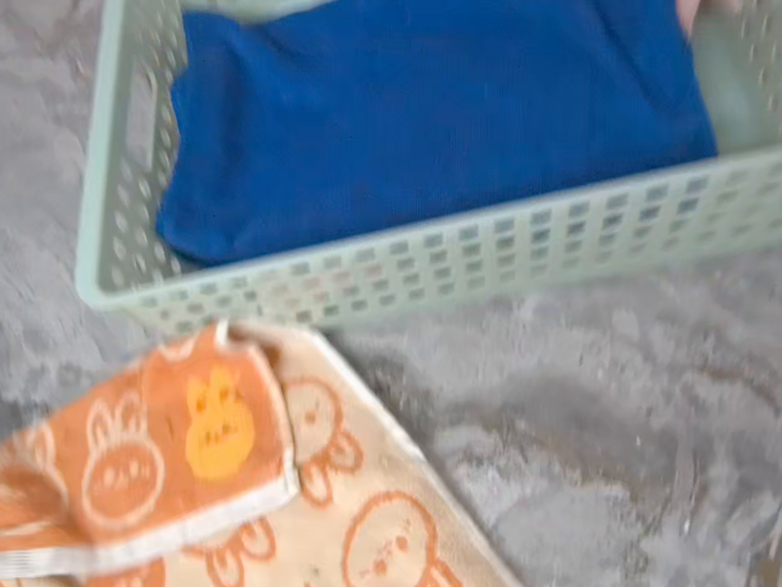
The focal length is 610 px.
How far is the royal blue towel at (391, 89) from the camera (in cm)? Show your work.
Actual span ≈ 25.7 cm
Opposite edges: (180, 136), (679, 26)
Span in pixels = sqrt((679 - 180)^2 + (136 - 26)^2) = 511 px
Depth = focal length * actual span / span in pixels = 610 * 25.7 / 511 = 30.7 cm
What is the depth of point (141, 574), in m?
0.31
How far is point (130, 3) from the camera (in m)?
0.35
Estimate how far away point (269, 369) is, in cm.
32.1
